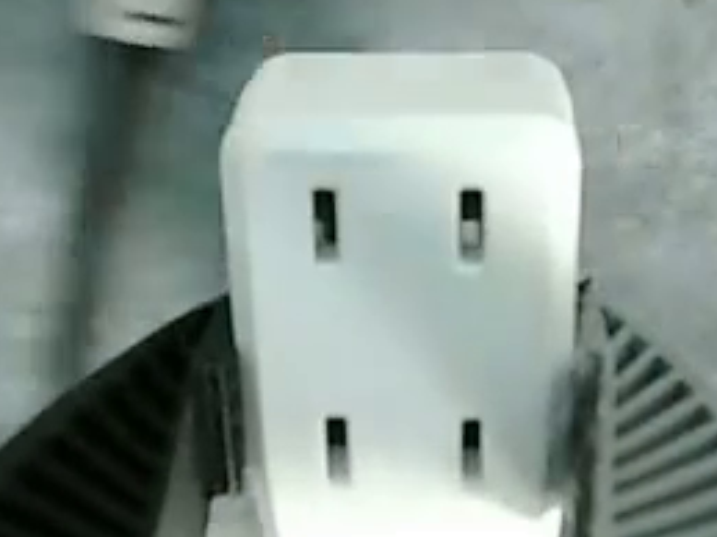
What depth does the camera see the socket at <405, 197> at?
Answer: Roughly 11.5cm from the viewpoint.
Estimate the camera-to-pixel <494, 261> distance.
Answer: 11.7cm.
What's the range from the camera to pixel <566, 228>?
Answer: Somewhere near 11.6cm.
